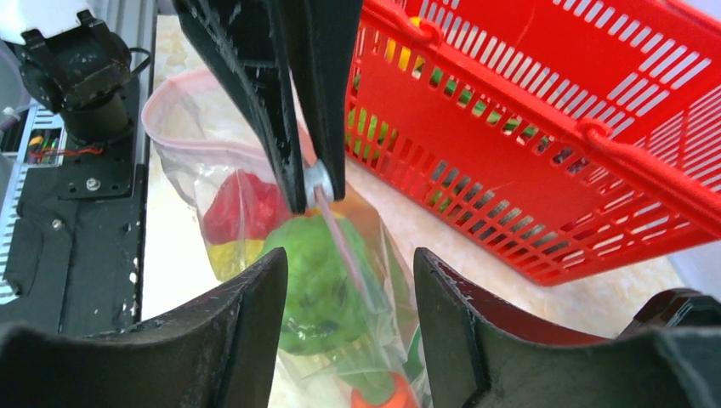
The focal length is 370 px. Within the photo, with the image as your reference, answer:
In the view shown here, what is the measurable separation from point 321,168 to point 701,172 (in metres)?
0.42

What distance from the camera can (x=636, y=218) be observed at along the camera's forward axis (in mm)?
308

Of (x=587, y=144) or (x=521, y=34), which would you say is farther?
(x=521, y=34)

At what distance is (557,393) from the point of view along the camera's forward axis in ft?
0.17

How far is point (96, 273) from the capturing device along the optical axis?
36.8cm

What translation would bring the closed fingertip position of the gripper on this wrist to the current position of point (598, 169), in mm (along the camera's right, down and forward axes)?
(202, -51, 154)

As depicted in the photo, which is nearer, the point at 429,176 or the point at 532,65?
the point at 429,176

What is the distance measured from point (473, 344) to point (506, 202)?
0.35 m

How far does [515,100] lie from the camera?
281 mm

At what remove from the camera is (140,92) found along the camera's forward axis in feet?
1.62

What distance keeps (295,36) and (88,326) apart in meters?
0.38

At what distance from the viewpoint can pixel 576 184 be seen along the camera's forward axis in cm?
32.0

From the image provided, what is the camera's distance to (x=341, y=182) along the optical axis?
123mm

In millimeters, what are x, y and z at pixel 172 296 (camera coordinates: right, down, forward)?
(-194, 92, 376)

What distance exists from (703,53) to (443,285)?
54.6 cm

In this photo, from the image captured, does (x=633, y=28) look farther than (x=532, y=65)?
No

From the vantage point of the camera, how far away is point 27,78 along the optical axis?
33.6cm

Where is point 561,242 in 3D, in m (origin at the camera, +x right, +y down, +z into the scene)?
(0.215, 0.039, 0.391)

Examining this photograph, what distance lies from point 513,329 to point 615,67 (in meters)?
0.56

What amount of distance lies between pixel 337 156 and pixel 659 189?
0.27m

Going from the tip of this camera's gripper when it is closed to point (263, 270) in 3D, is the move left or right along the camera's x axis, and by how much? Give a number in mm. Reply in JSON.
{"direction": "left", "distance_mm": 27}

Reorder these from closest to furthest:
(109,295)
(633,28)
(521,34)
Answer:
(109,295), (633,28), (521,34)

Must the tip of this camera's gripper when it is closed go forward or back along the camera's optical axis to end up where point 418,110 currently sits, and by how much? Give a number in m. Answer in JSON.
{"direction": "forward", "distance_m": 0.215}

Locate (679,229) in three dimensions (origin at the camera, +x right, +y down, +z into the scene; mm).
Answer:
(261, 19, 297)

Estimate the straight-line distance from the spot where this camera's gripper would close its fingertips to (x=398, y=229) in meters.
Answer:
0.33

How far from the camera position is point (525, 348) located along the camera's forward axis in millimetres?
55

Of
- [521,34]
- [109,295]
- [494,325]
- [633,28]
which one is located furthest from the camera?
[521,34]
